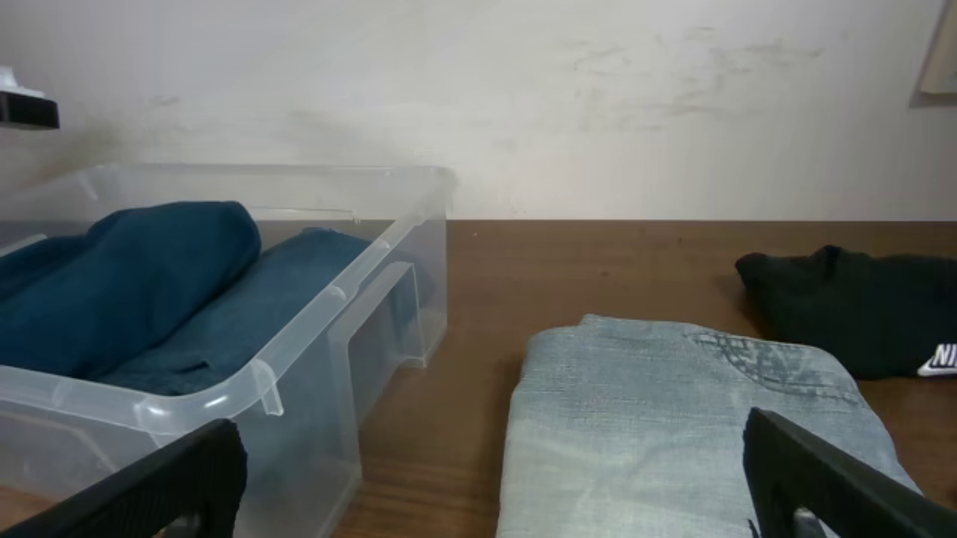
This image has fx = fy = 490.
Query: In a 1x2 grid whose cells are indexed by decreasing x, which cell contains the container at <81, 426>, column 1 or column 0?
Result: Column 1
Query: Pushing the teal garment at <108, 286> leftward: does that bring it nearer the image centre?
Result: No
